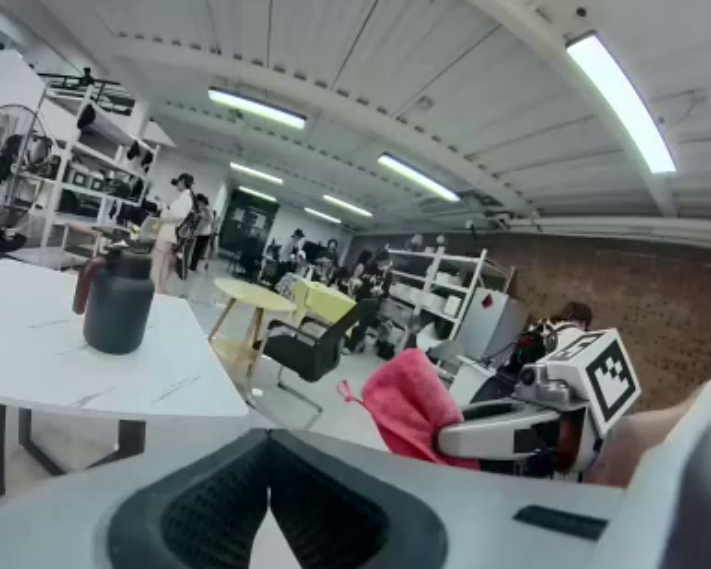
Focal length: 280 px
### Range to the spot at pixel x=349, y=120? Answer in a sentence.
The distance from the camera to the spot at pixel x=349, y=120 comes out to 3.07 m.

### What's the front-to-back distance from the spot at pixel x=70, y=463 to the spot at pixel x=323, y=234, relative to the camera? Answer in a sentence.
The extra depth of the spot at pixel x=323, y=234 over the spot at pixel x=70, y=463 is 5.30 m.

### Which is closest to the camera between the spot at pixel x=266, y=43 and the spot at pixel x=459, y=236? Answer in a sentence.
Of the spot at pixel x=266, y=43 and the spot at pixel x=459, y=236, the lower depth value goes to the spot at pixel x=266, y=43.

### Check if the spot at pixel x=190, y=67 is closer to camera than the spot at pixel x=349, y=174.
yes

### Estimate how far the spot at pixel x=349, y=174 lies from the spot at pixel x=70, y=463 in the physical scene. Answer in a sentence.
A straight line from the spot at pixel x=70, y=463 to the spot at pixel x=349, y=174 would be 5.55 m long.

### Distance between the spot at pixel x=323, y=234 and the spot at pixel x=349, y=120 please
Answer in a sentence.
The 3D distance between the spot at pixel x=323, y=234 and the spot at pixel x=349, y=120 comes to 3.01 m.

